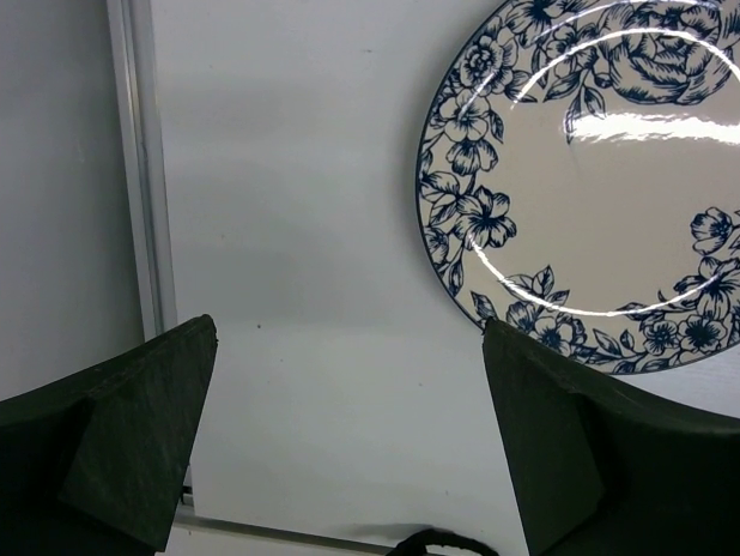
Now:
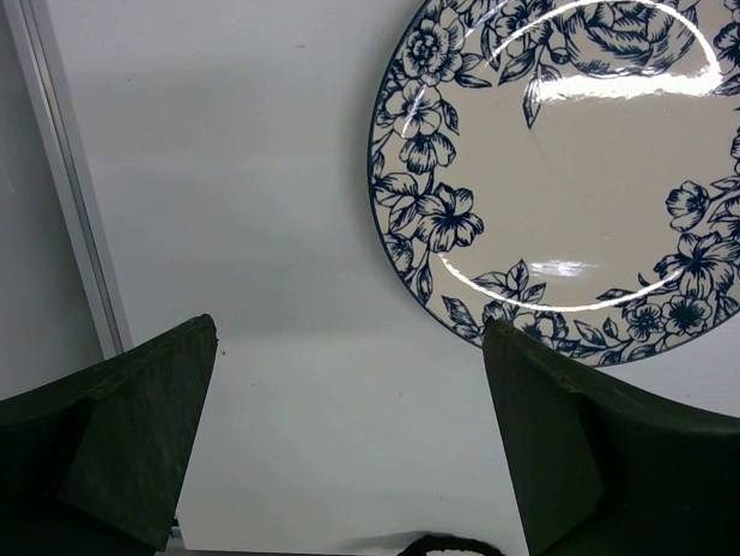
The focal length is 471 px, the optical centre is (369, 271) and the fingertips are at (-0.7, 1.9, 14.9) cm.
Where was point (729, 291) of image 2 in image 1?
out of view
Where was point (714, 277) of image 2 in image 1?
[731, 300]
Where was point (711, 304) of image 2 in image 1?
[727, 326]
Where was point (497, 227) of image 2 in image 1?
[529, 232]
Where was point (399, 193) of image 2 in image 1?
[442, 191]
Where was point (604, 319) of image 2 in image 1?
[621, 330]
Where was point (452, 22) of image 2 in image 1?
[507, 40]
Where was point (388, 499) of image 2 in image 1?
[395, 488]
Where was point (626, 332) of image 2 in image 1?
[642, 345]
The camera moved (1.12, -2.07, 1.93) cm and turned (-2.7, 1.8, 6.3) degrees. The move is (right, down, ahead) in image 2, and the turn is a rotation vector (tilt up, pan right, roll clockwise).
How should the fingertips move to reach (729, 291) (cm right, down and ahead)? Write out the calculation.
In image 1: out of view, so can't triangulate
Estimated depth: about 24.0 cm
Right of the camera: about 18.6 cm
Down from the camera: about 1.1 cm
From the fingertips = (right, down, depth) - fingertips = (18.6, 1.1, 24.0) - (-0.7, 1.9, 14.9) = (19.3, -0.8, 9.1) cm
Between the fingers? no
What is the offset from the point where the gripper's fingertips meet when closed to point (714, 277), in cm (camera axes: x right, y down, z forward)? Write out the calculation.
In image 1: (731, 300)
Lens distortion: small
Corrected for the turn = (731, 300) rotated by (2.7, -1.8, -6.3) degrees = (708, 239)
Shift in y = 239 - 277 = -38 px
Pixels from centre = 239 - 271 = -32 px
Depth = (focal length * move down - pixels from centre * move ahead) / shift = (471 * (-2.07) - (-32) * 1.93) / (-38) = (-974.97 - (-61.76)) / (-38) = -913.21 / (-38) = 24.0 cm
Right of the camera: about 17.8 cm
Down from the camera: about 0.3 cm
From the fingertips = (right, down, depth) - fingertips = (17.8, 0.3, 24.0) - (-0.7, 1.9, 14.9) = (18.5, -1.6, 9.1) cm
Between the fingers? no
